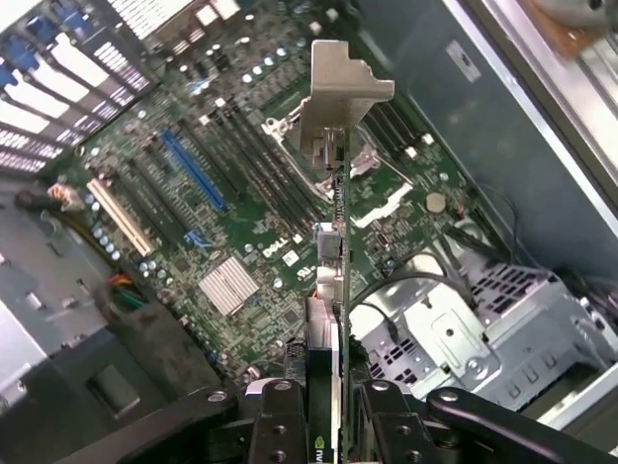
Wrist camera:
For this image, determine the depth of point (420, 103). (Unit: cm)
37.2 cm

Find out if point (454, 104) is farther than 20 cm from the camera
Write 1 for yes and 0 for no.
1

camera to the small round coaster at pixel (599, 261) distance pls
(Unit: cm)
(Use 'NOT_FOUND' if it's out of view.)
NOT_FOUND

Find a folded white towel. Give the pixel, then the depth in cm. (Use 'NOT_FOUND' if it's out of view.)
NOT_FOUND

